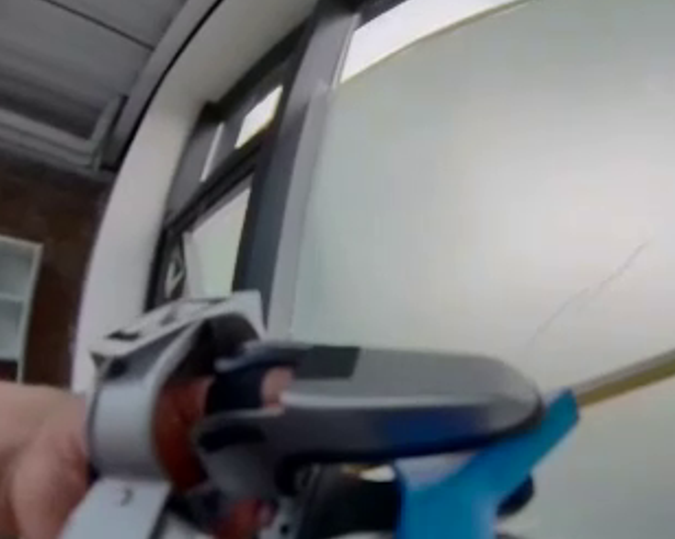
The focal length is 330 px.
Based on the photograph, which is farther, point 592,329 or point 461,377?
point 592,329

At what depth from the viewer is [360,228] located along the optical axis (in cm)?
69.3

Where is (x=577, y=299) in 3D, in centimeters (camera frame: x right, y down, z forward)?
(29.3, 2.0, 34.1)

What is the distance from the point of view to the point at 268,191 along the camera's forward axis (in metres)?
0.82

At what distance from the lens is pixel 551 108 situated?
473 mm

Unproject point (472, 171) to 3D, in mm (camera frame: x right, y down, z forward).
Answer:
(215, -174, 539)

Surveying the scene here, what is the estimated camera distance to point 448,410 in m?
0.08

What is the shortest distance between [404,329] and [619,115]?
47.8cm

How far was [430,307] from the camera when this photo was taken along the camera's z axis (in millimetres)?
502

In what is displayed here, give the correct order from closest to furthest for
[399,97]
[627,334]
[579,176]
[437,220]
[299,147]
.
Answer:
1. [627,334]
2. [579,176]
3. [437,220]
4. [399,97]
5. [299,147]

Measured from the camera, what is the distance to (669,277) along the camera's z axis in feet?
0.88

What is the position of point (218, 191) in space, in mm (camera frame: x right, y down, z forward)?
(-408, -271, 1204)

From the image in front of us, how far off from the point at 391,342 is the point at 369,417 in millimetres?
463

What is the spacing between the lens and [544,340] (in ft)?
1.16

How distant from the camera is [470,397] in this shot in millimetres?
79

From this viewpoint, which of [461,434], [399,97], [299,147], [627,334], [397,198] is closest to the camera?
[461,434]

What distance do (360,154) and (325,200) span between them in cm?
13.2

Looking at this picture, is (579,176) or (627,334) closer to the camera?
(627,334)

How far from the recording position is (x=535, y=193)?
0.44 m

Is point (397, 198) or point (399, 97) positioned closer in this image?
point (397, 198)

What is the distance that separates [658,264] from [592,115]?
0.880 feet

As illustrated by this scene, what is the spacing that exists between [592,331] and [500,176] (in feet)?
0.95

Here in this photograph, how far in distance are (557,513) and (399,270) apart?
451 mm
